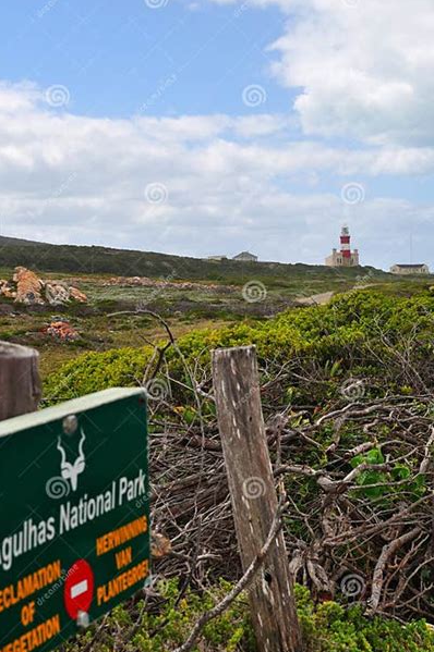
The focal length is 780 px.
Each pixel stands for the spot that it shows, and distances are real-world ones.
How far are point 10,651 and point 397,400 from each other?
4803 millimetres

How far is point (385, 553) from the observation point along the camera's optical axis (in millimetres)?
4229

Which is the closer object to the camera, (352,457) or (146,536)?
(146,536)

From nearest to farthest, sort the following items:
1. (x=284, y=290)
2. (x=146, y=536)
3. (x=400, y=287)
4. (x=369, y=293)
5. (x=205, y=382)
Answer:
(x=146, y=536) < (x=205, y=382) < (x=369, y=293) < (x=400, y=287) < (x=284, y=290)

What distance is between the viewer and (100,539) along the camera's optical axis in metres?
2.04

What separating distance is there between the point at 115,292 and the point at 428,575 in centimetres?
2937

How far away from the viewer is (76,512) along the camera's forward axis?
6.38ft

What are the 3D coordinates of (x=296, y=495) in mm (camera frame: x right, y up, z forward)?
(491, -1056, 4814)

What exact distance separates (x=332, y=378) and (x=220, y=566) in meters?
3.05

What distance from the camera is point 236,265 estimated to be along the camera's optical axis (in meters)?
66.1

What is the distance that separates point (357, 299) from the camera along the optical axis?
9351mm

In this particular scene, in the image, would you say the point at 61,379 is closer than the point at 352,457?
No

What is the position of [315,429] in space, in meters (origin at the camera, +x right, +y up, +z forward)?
(0.65, -0.68, 5.11)

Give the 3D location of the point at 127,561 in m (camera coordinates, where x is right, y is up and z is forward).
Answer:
(-0.25, -0.66, 2.15)

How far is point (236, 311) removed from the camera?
931 inches

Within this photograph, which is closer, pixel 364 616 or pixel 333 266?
pixel 364 616

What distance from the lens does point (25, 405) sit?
193 centimetres

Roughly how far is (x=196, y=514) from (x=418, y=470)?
1.69 m

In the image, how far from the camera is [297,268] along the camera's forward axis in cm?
6742

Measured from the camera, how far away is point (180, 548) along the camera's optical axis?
397cm

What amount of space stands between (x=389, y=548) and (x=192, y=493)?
1158 millimetres

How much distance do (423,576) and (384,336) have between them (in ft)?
11.4

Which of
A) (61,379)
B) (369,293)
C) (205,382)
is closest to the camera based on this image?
(205,382)
